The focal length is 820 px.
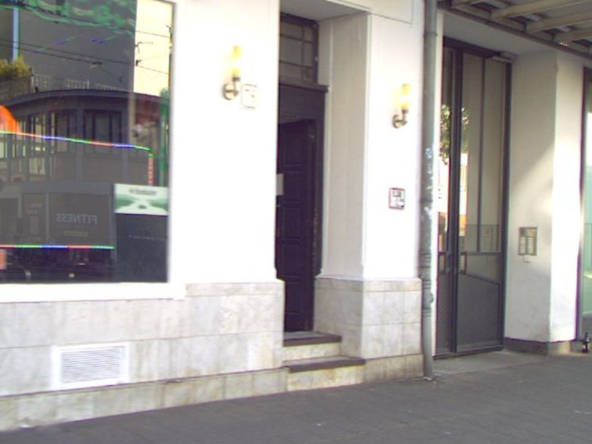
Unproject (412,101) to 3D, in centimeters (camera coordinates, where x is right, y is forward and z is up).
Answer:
(112, 849, 114)

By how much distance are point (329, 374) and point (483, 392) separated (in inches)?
59.9

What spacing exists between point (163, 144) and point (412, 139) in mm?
3084

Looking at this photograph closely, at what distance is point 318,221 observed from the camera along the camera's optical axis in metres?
8.30

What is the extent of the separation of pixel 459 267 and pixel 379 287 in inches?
91.4

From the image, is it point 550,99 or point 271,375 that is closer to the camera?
point 271,375

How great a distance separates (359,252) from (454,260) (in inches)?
93.2

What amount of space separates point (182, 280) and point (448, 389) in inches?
116

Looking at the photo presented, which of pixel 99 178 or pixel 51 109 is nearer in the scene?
pixel 99 178

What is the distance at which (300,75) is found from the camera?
9023mm

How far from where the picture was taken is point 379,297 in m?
8.00

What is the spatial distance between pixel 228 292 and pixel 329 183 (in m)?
2.08

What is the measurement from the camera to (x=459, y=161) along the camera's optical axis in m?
11.5

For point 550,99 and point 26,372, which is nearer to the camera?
point 26,372

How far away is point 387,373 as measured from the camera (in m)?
8.04

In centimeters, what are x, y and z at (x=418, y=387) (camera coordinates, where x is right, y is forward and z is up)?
(111, 782, -147)

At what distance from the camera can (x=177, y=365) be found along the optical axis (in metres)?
6.31

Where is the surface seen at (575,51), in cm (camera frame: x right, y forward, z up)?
(335, 1080, 199)

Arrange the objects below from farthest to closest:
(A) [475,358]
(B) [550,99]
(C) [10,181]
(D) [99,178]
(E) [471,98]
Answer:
(E) [471,98] → (B) [550,99] → (A) [475,358] → (D) [99,178] → (C) [10,181]

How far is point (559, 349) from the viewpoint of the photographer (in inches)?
419

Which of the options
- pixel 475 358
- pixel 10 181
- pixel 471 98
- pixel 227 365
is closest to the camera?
pixel 10 181

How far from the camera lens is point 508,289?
428 inches

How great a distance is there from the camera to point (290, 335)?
7602 mm
